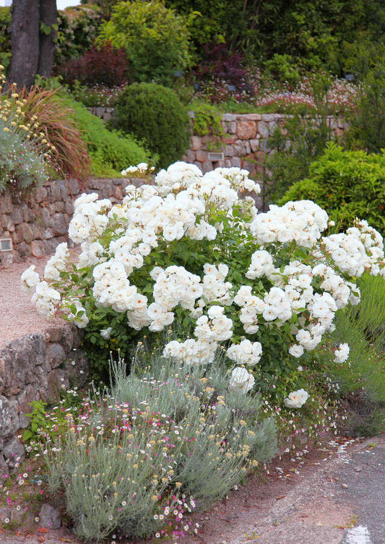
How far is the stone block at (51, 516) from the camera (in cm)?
294.5
